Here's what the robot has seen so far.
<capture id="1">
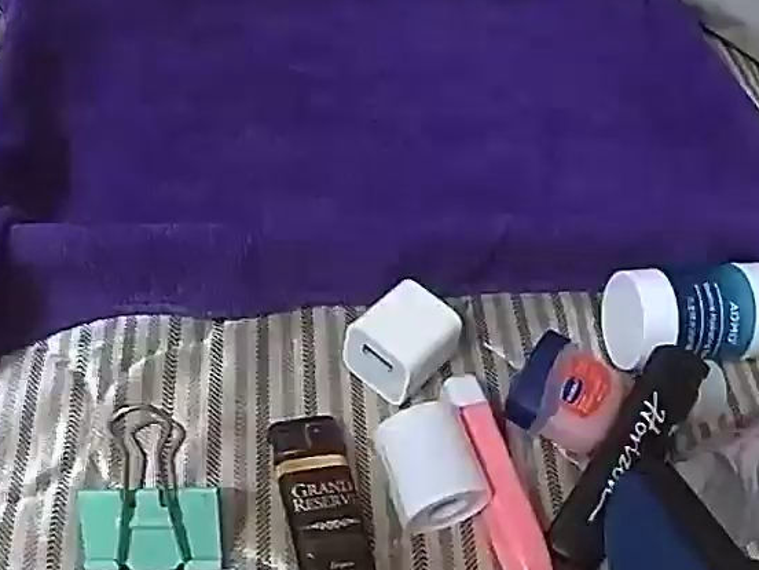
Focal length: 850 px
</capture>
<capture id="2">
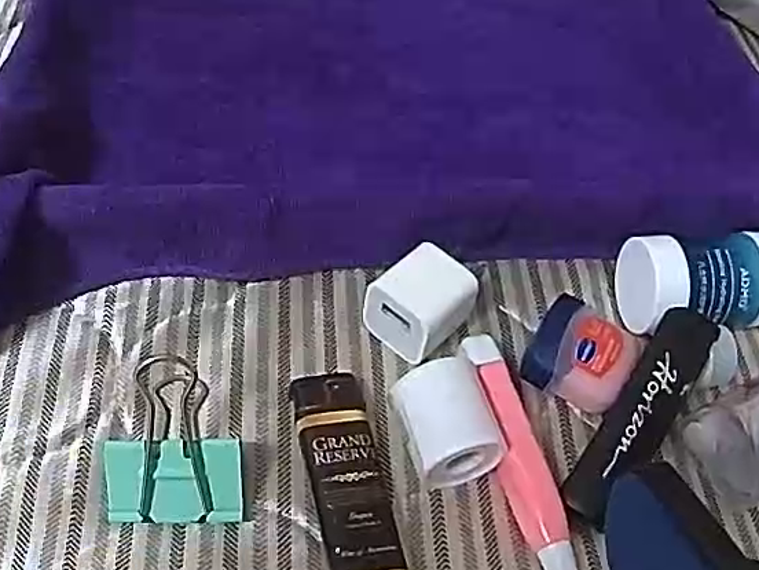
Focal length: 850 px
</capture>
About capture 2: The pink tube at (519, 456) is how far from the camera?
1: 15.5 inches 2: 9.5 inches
2
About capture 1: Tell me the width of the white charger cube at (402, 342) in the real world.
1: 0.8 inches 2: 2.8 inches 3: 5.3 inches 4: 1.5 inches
4
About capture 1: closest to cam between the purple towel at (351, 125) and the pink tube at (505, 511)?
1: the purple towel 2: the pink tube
2
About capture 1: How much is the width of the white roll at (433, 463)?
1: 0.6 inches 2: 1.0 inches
2
